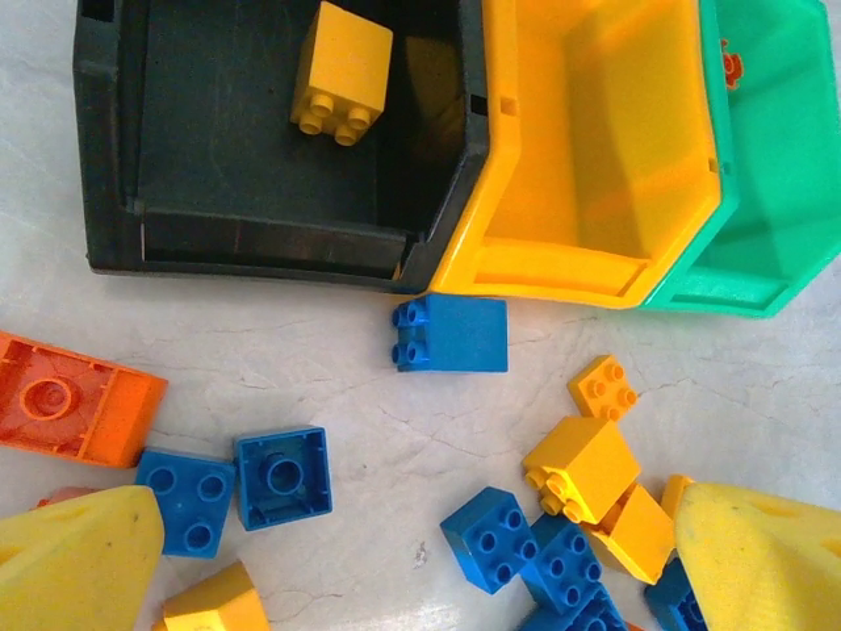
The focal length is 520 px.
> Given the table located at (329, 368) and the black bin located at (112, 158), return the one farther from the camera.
the table
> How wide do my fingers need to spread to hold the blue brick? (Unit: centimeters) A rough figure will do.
about 3 centimetres
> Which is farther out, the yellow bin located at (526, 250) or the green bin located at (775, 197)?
the green bin
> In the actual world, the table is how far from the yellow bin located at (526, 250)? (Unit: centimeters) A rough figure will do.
about 10 centimetres
